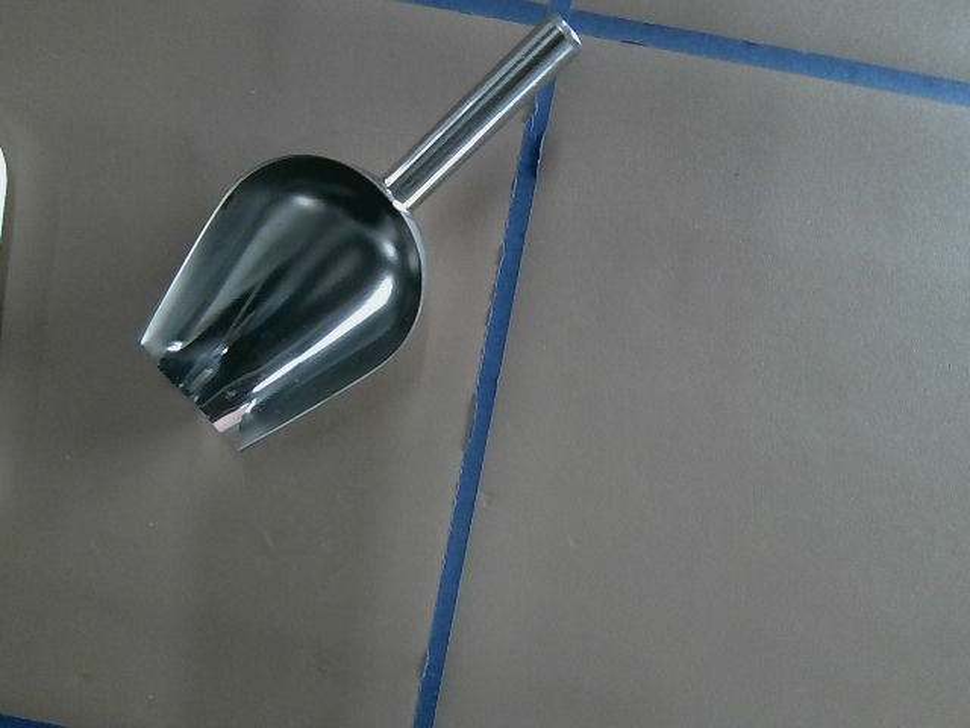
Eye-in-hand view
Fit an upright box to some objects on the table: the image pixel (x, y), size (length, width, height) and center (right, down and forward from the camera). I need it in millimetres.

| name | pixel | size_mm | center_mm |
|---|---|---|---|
| metal scoop | [309, 273] | [226, 93, 56] | [-55, -57, 306] |

